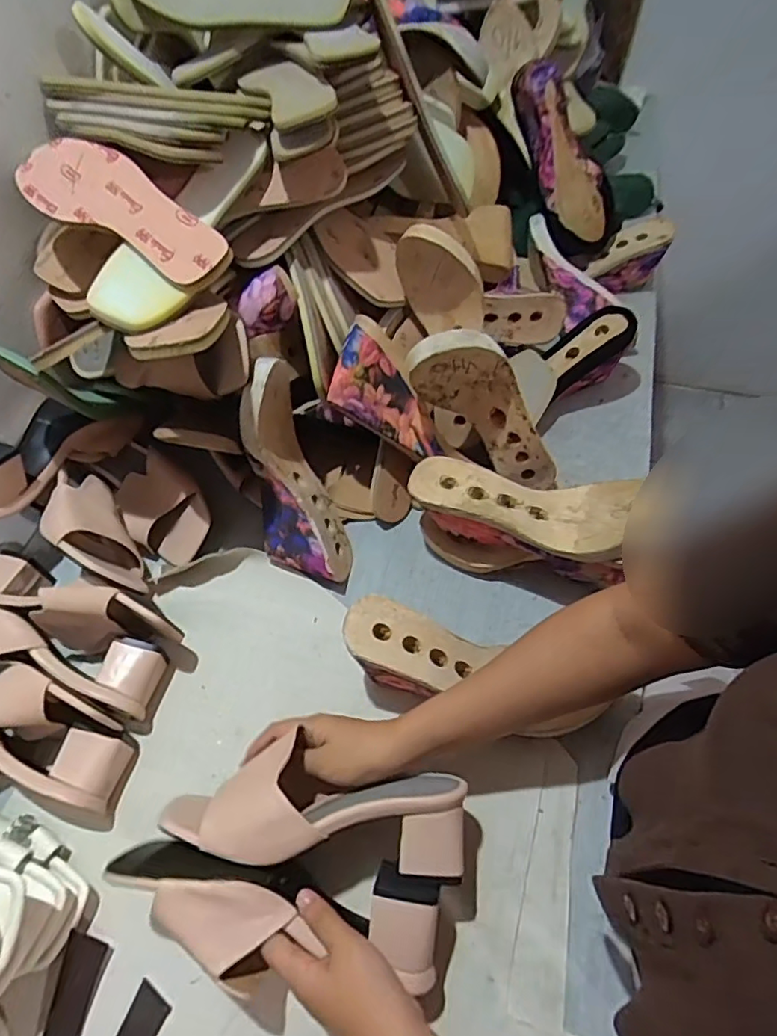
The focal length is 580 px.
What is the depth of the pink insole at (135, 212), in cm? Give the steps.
Edges: (29, 155), (225, 258)
Actual size ≈ 19.6 cm
Size in the image = √((225 - 29)² + (258 - 155)²) = 221 px
Depth = focal length · actual size / size in the image = 580 · 19.6 / 221 = 51.4 cm
